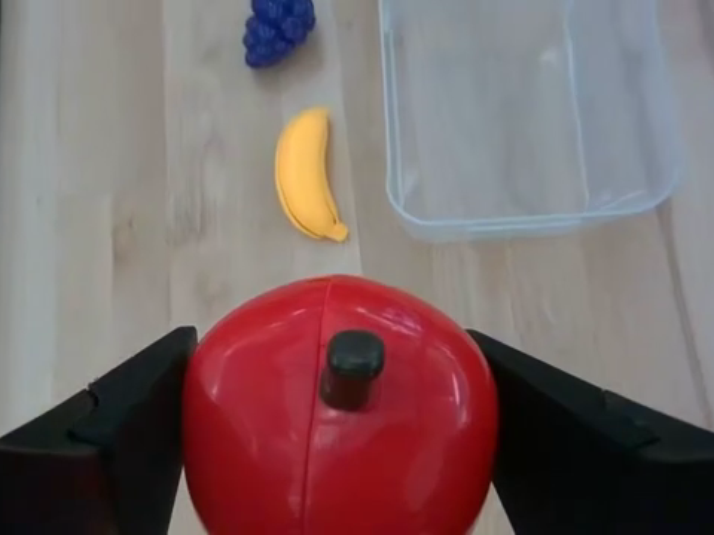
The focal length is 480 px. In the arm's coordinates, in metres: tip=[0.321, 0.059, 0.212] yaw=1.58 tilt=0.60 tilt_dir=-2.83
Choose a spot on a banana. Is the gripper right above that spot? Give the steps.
Banana: at (307, 199)
Going straight down, the gripper lands at: (337, 355)
Gap right in the image ≈ -0.037 m
Gap up in the image ≈ 0.107 m
Image right, in the arm's axes = (cos(yaw), sin(yaw)) = (cos(1.58), sin(1.58)) = (-0.009, 1.000)
Image up, in the arm's axes = (-sin(yaw), cos(yaw)) = (-1.000, -0.009)
Move = gap right × image right + gap up × image up = -0.037 × (-0.009, 1.000) + 0.107 × (-1.000, -0.009) = (-0.107, -0.038) m
Goal = tip + move = (0.321, 0.059) + (-0.107, -0.038) = (0.214, 0.021) m
Length of the move = √((-0.107)² + (-0.038)²) = 0.114 m
Lined up (within 0.02 m)? 0.114 ≥ 0.02, so no
